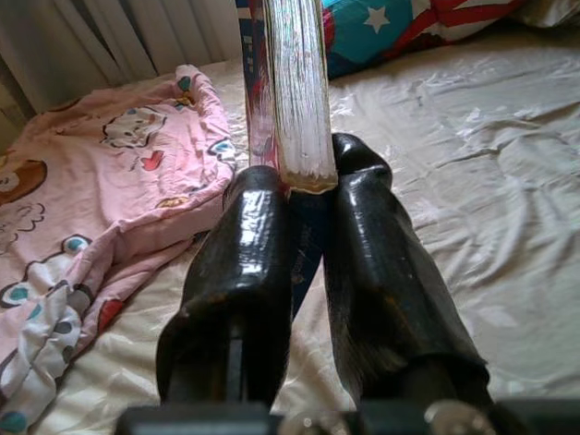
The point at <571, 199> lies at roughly 574 millimeters from the camera.
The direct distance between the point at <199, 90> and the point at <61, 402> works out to 830 millimeters.
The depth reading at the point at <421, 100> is 889 millimeters.
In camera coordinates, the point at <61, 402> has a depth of 445 millimeters.
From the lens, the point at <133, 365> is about 470 millimeters away.
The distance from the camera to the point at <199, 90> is 1035 millimeters.
